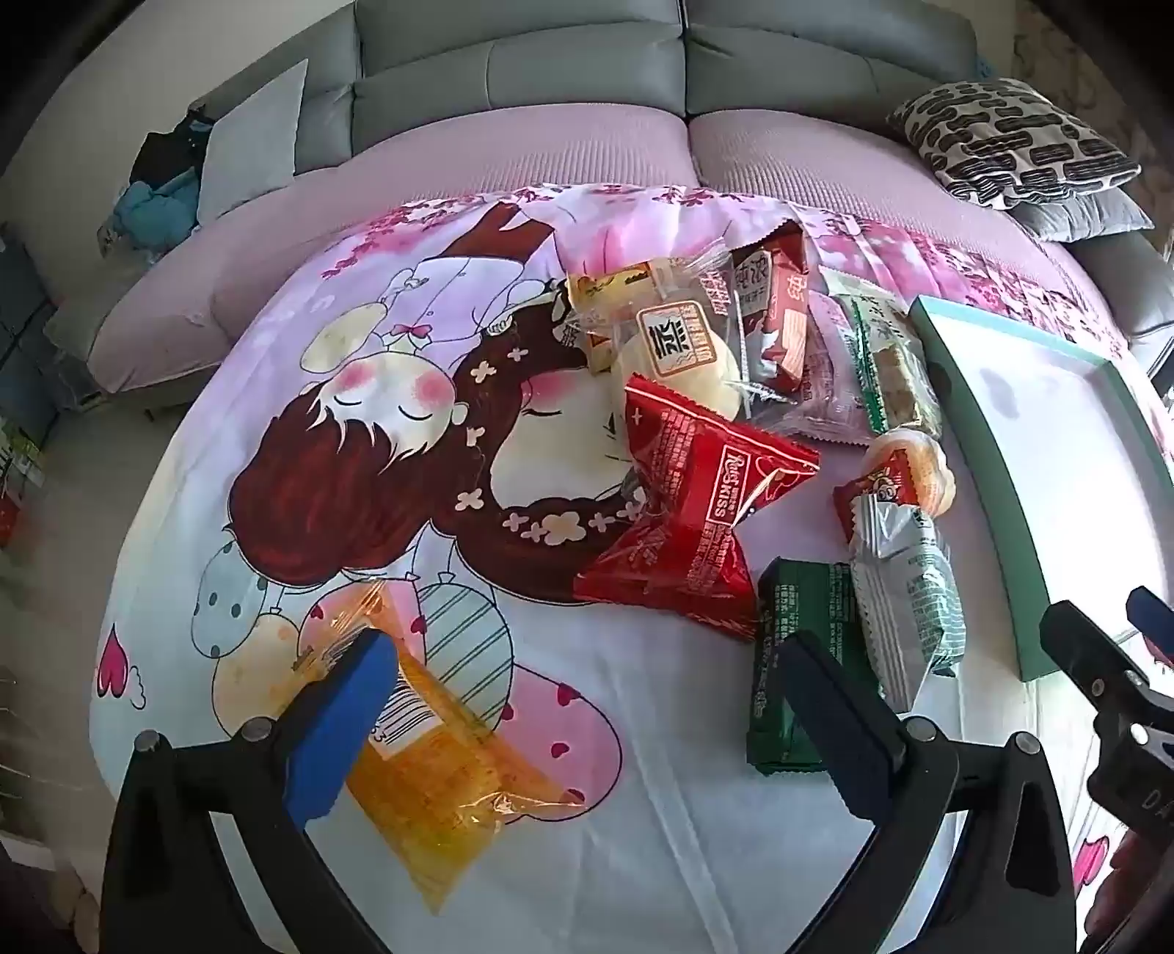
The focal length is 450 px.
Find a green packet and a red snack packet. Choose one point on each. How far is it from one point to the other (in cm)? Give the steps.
Green packet: at (813, 597), depth ≈ 13.6 cm
Red snack packet: at (703, 468), depth ≈ 13.3 cm
Offset in the image plane ≈ 5.9 cm
Depth offset = 13.6 - 13.3 = 0.3 cm
Distance = √(offset in the image plane² + depth offset²) = √(5.9² + 0.3²) = 5.9 cm
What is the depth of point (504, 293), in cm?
25.1
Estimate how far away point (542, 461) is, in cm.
19.8
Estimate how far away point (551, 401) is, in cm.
21.3
